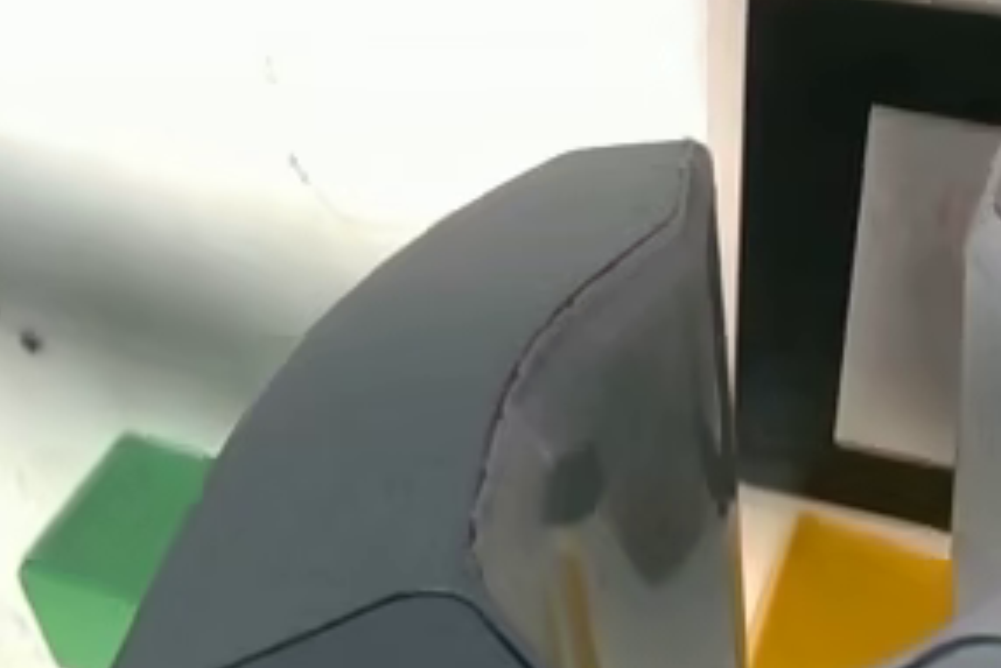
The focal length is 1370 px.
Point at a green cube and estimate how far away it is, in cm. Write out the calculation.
Pixel: (89, 568)
Edge pixels: (50, 646), (156, 441)
Size in pixels = √((156 − 50)² + (646 − 441)²) = 231 px
Real size ≈ 4.7 cm
Depth = focal length × real size ÷ size in pixels = 1370 × 4.7 ÷ 231 = 27.9 cm
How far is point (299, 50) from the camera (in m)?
0.213
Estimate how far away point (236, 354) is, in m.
0.271
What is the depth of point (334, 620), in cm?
7.5
